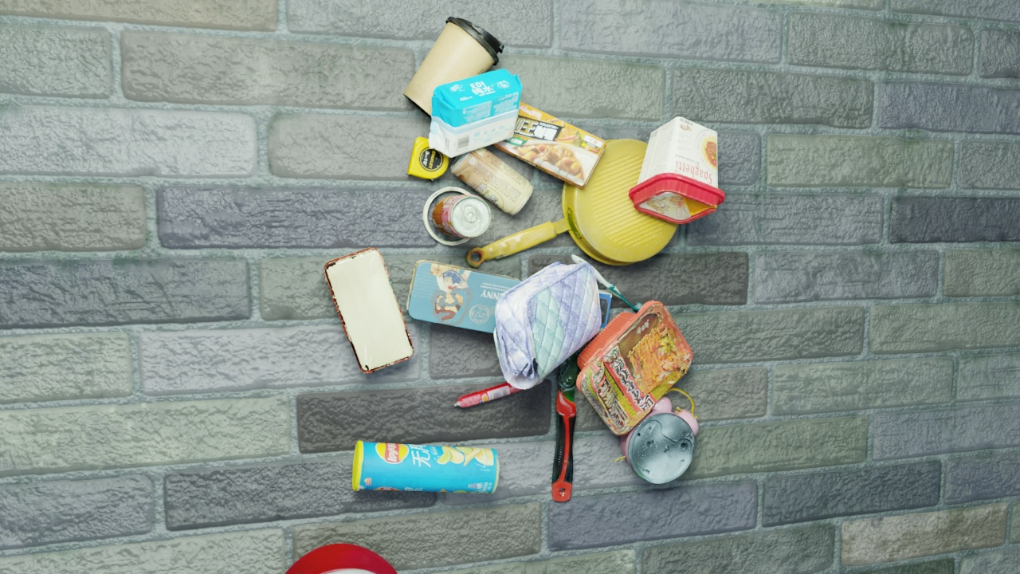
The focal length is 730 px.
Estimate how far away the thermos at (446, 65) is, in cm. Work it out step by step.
Edges: (480, 27), (428, 115)
True span across the line of sight ≈ 14.5 cm
Span in the image = √((480 - 428)² + (115 - 27)²) = 102 px
Distance = focal length × true span / span in the image = 730 × 14.5 / 102 = 103.8 cm
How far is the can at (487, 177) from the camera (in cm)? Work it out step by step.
Edges: (460, 156), (525, 205)
True span across the line of sight ≈ 12.0 cm
Span in the image = √((525 - 460)² + (205 - 156)²) = 81 px
Distance = focal length × true span / span in the image = 730 × 12.0 / 81 = 108.1 cm
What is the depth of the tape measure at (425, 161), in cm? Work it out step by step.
Edges: (426, 137), (417, 177)
True span across the line of sight ≈ 5.9 cm
Span in the image = √((426 - 417)² + (177 - 137)²) = 41 px
Distance = focal length × true span / span in the image = 730 × 5.9 / 41 = 105.0 cm
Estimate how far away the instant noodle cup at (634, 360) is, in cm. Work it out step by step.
Edges: (674, 320), (590, 404)
True span across the line of sight ≈ 18.5 cm
Span in the image = √((674 - 590)² + (404 - 320)²) = 119 px
Distance = focal length × true span / span in the image = 730 × 18.5 / 119 = 113.5 cm
